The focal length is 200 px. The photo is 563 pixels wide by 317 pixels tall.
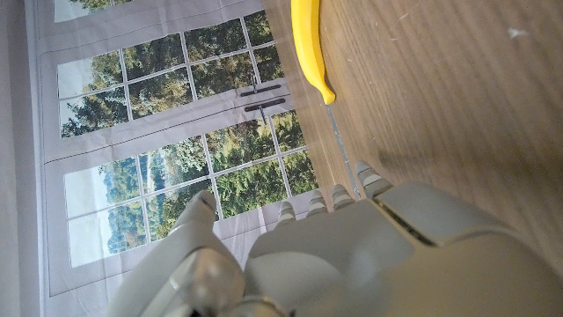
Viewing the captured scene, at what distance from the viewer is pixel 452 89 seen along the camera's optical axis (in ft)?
0.367

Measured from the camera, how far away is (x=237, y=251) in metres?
0.523

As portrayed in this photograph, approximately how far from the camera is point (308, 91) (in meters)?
0.396

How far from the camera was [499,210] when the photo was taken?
105mm

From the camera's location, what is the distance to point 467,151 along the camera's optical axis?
0.113 metres

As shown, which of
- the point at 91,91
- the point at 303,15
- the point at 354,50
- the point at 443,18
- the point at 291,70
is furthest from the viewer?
the point at 91,91

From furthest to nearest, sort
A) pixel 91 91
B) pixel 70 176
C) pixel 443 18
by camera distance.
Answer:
pixel 91 91
pixel 70 176
pixel 443 18

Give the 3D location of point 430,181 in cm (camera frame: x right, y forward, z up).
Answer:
(11.5, 14.7, -1.2)

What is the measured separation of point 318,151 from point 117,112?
0.597m

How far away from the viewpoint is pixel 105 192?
0.541m

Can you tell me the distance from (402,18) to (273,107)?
0.469 meters

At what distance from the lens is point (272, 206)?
54.4 cm

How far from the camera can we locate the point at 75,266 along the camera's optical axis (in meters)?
0.505

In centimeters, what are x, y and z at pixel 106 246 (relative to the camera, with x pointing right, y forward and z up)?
(-45.0, 51.6, -19.9)

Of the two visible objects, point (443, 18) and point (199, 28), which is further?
point (199, 28)

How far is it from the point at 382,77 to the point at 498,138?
0.094m

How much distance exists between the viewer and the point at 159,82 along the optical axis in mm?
599

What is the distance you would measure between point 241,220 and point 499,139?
509mm

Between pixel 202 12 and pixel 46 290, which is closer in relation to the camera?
pixel 46 290

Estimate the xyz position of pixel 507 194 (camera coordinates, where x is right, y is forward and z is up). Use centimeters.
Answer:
(11.7, 10.0, -1.4)

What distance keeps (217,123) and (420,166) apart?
52.1cm

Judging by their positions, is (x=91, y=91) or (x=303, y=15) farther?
(x=91, y=91)

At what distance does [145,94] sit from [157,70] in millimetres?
80
